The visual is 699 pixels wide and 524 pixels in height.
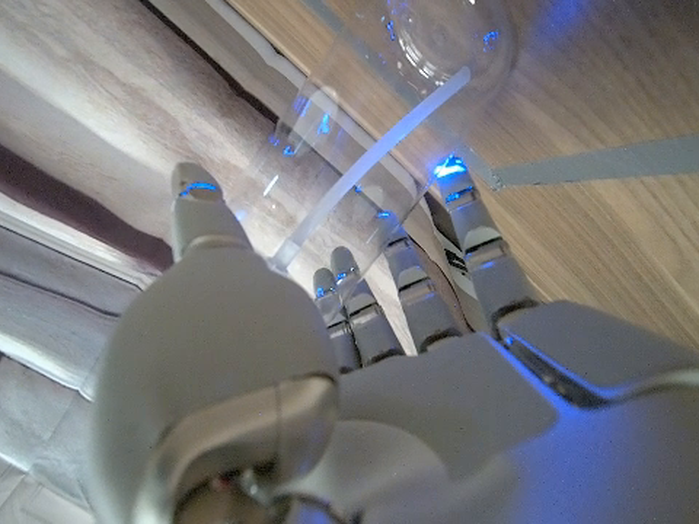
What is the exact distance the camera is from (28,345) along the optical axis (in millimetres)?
349

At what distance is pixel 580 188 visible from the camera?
189 mm

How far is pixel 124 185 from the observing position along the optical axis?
29.0 centimetres

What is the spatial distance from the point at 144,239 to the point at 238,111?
0.503ft

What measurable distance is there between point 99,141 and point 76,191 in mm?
52

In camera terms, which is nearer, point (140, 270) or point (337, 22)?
point (337, 22)

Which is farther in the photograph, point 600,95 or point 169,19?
point 169,19

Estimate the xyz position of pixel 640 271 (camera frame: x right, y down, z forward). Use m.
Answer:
(0.182, 0.006, 0.220)

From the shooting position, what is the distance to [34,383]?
0.370m

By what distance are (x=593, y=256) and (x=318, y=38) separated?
0.801ft

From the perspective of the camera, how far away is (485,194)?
0.276 metres

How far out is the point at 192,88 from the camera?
26.5cm

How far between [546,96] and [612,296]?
20.1 centimetres

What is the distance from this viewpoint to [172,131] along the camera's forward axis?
272 millimetres

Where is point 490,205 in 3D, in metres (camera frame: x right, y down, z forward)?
(0.118, -0.043, 0.288)

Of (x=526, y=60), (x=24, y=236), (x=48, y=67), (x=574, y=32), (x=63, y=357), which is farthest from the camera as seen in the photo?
(x=63, y=357)

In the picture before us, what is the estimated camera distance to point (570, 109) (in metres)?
0.149

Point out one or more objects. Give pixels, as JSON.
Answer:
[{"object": "clear dispenser bottle", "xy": [354, 124]}]
